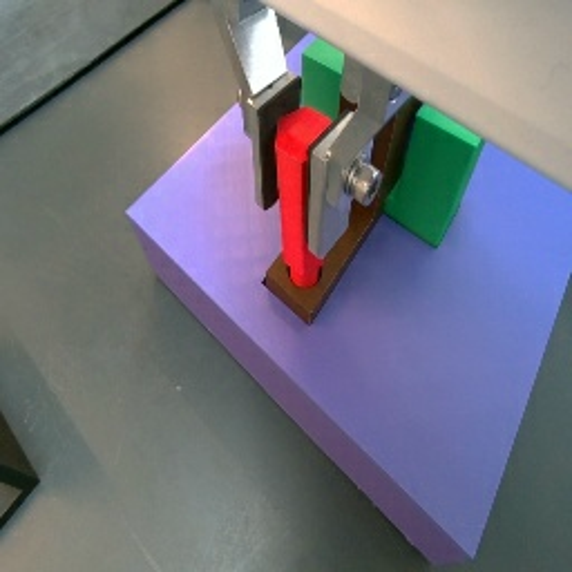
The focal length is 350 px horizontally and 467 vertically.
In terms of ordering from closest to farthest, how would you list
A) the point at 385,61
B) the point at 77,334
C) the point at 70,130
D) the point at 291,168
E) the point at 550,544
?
1. the point at 385,61
2. the point at 291,168
3. the point at 550,544
4. the point at 77,334
5. the point at 70,130

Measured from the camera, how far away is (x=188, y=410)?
222 millimetres

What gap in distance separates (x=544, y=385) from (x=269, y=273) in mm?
183

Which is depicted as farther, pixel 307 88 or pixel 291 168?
pixel 307 88

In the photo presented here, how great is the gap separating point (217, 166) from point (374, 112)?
5.70 inches

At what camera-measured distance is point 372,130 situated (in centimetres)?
11.5

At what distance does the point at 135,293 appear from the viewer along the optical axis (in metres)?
0.26

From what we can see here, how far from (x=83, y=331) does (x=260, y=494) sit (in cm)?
15.4

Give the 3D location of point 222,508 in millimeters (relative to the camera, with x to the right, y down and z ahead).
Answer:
(-33, 95, 197)

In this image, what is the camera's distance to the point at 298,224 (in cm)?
15.1

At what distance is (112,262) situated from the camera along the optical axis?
0.27 metres

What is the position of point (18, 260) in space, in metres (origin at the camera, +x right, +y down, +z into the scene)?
(-0.212, -0.015, 0.280)

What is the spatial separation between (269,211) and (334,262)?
54 millimetres

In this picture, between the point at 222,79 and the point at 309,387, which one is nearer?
the point at 309,387

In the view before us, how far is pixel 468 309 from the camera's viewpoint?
0.597 feet

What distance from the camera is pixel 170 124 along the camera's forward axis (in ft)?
1.13

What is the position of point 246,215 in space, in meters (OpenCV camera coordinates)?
(-0.020, -0.033, 0.217)

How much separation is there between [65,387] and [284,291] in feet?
0.53

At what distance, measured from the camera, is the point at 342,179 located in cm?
11.7

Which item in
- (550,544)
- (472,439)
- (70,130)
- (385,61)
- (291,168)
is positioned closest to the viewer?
(385,61)

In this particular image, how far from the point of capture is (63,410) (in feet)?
0.74

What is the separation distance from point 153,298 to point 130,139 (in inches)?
5.77
